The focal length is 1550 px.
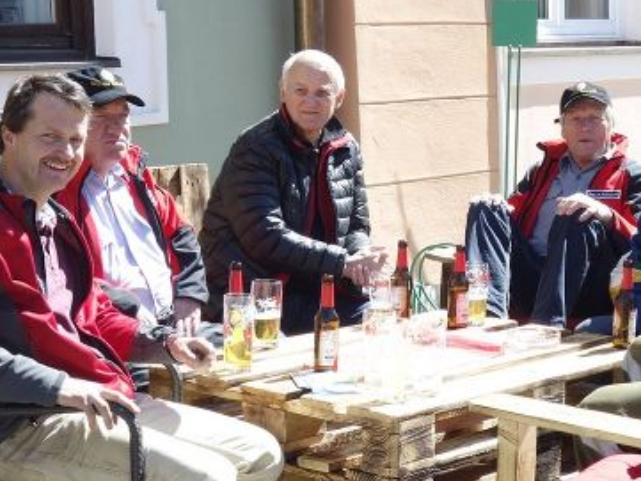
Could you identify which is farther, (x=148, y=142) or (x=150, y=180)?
(x=148, y=142)

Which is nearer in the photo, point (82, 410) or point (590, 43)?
point (82, 410)

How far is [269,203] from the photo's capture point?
5.68m

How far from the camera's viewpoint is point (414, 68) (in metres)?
7.76

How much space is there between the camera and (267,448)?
4.22m

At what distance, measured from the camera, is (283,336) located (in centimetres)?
544

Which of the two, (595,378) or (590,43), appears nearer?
(595,378)

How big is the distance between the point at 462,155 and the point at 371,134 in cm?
76

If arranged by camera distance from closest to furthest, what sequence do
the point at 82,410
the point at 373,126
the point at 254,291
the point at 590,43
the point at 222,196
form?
the point at 82,410 → the point at 254,291 → the point at 222,196 → the point at 373,126 → the point at 590,43

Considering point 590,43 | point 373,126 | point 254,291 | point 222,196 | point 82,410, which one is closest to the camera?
point 82,410

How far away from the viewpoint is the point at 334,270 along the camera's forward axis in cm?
568

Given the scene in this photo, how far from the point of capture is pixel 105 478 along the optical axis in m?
3.96

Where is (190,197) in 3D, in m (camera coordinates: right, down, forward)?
(-0.53, -0.17, 6.45)

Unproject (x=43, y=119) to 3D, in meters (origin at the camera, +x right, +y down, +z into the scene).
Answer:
(-0.72, -0.31, 4.14)

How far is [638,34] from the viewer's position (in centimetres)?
960

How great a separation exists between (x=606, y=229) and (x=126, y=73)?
213 centimetres

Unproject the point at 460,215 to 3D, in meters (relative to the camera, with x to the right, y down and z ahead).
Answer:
(0.73, -0.13, 8.09)

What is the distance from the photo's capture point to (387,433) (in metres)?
4.07

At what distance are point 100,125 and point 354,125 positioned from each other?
227 cm

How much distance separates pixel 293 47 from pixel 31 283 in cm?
340

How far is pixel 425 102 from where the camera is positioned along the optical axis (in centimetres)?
784

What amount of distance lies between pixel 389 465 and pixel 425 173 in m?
3.93

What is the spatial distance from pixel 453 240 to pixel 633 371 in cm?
361
